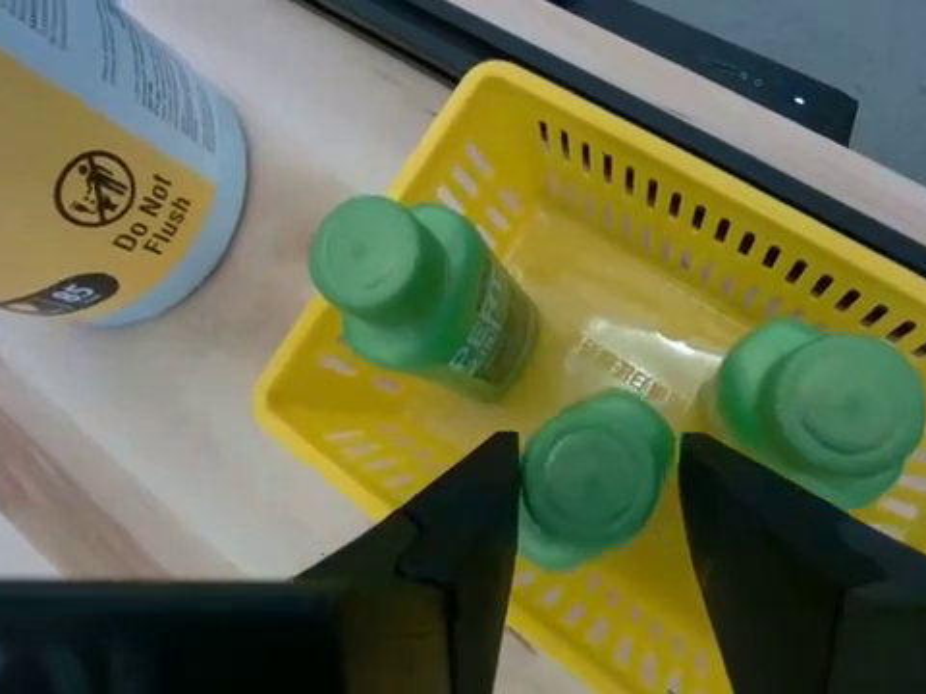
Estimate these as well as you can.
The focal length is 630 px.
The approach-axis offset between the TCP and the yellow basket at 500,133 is 3.6 in.
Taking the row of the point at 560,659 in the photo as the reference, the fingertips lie above it.
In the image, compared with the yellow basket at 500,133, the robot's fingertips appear lower.
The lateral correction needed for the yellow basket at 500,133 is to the left.
